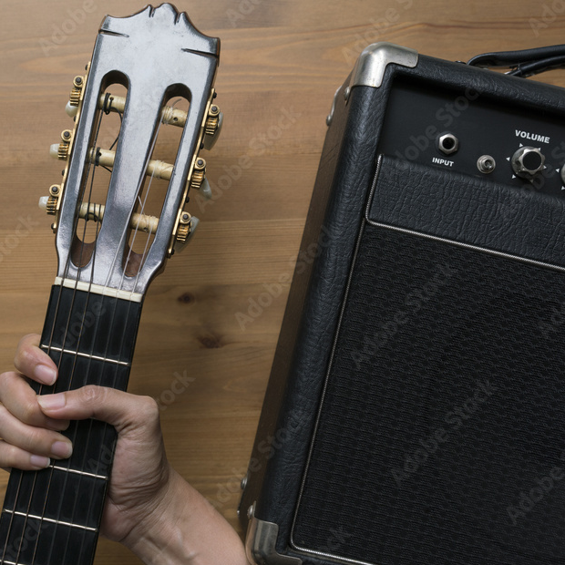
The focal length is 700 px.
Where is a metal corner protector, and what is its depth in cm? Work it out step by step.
Position in the image: (374, 67)
Edges: (327, 115), (407, 46)
Size in pixels = √((407 - 327)² + (115 - 46)²) = 106 px
Real size ≈ 5.3 cm
Distance from the camera = focal length · real size / size in pixels = 700 · 5.3 / 106 = 35.0 cm
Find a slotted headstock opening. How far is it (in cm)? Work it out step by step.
Position in the image: (156, 178)
Edges: (130, 276), (181, 87)
Size in pixels = √((181 - 130)² + (276 - 87)²) = 196 px
Real size ≈ 10.9 cm
Distance from the camera = focal length · real size / size in pixels = 700 · 10.9 / 196 = 38.9 cm
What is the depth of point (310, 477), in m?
0.360
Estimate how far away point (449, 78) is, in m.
0.347
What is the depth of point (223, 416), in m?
0.487
